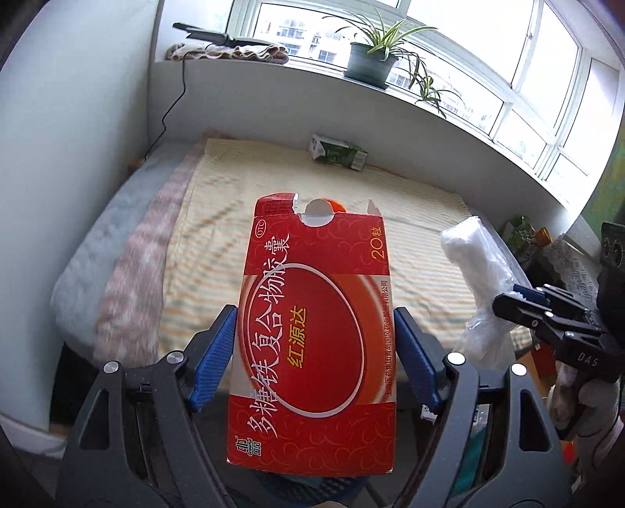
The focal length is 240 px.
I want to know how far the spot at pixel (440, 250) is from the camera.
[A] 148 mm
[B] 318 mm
[B] 318 mm
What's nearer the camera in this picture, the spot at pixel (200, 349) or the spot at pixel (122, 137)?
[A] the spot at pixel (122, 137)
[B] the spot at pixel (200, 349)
[B] the spot at pixel (200, 349)
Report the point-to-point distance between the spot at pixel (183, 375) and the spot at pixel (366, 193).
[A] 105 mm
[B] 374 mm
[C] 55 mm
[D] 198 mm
[B] 374 mm
